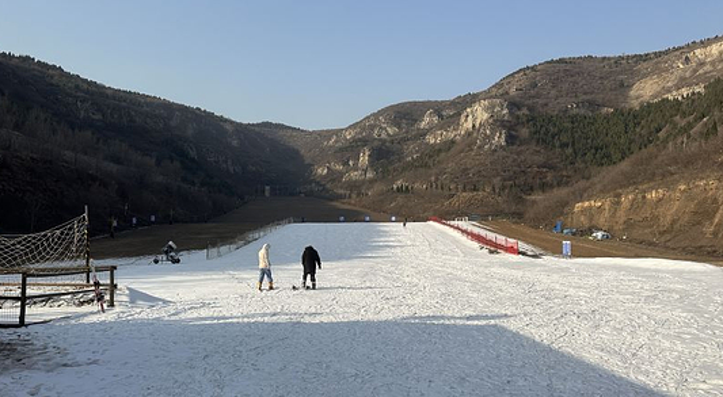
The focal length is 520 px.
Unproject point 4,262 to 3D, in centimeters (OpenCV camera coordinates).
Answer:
(-2446, 438, 3617)

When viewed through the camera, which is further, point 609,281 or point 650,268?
point 650,268

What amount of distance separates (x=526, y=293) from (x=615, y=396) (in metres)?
11.5

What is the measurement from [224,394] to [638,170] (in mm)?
72751

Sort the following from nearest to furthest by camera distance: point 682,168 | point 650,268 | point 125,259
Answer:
point 650,268
point 125,259
point 682,168

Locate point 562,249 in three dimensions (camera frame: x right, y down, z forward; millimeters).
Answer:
(15438, 3970, 40150)

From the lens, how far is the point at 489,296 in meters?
18.9

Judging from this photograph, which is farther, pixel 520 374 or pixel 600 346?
pixel 600 346

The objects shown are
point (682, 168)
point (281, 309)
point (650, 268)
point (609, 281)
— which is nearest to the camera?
point (281, 309)

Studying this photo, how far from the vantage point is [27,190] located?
6585 cm

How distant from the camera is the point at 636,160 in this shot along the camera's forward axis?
253 feet

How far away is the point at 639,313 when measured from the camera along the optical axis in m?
15.1

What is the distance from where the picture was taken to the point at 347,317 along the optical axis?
14551 mm

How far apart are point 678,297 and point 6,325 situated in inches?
802

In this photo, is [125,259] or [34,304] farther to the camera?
[125,259]

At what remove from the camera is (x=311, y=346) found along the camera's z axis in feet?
37.4

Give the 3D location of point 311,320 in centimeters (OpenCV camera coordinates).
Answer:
(-136, 332, 1421)

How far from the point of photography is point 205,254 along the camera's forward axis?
3899cm

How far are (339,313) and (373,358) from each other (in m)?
4.92

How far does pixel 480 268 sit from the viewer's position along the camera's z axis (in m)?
29.4

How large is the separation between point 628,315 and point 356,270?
16089 millimetres

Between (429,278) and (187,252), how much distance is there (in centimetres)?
2184

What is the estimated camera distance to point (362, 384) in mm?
8745
